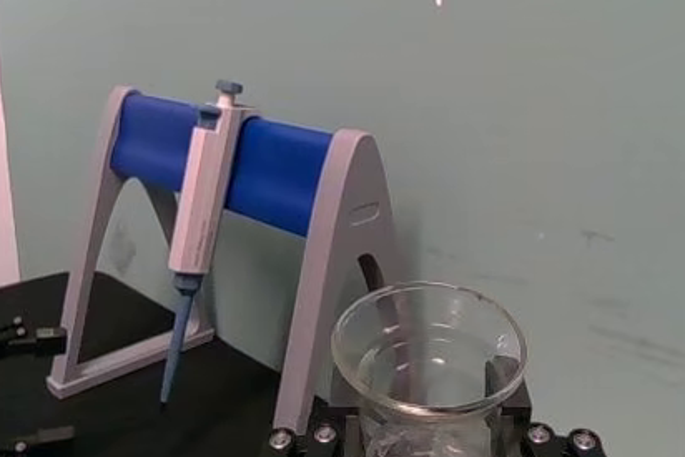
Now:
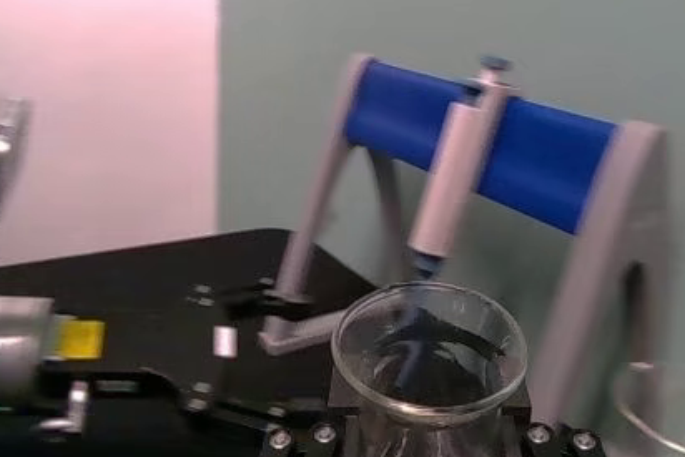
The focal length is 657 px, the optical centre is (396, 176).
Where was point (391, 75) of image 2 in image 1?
[146, 105]
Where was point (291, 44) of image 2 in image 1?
[71, 80]
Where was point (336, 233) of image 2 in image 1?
[136, 269]
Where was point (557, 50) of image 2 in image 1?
[304, 70]
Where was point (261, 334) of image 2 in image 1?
[49, 379]
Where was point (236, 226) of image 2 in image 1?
[39, 274]
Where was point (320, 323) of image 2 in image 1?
[112, 358]
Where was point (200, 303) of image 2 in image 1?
out of view
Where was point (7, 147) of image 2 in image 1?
out of view
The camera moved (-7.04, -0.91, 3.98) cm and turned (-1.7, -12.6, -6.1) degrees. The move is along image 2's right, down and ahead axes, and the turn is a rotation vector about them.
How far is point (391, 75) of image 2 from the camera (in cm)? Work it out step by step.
Same point in image 1: (146, 105)
Lens distortion: small
Corrected for the turn = (146, 105) rotated by (1.7, 12.6, 6.1) degrees = (309, 72)
Shift in x = 309 - 391 = -82 px
Pixels from centre = 309 - 396 = -87 px
Depth = (focal length * move right - pixels from centre * move ahead) / shift = (657 * (-7.04) - (-87) * 3.98) / (-82) = (-4625.28 - (-346.26)) / (-82) = -4279.02 / (-82) = 52.2 cm
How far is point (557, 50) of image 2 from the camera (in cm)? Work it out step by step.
Same point in image 1: (304, 70)
Lens distortion: small
Corrected for the turn = (304, 70) rotated by (1.7, 12.6, 6.1) degrees = (462, 49)
Shift in x = 462 - 557 = -95 px
Pixels from centre = 462 - 396 = 66 px
Depth = (focal length * move right - pixels from centre * move ahead) / shift = (657 * (-7.04) - 66 * 3.98) / (-95) = (-4625.28 - 262.68) / (-95) = -4887.96 / (-95) = 51.5 cm
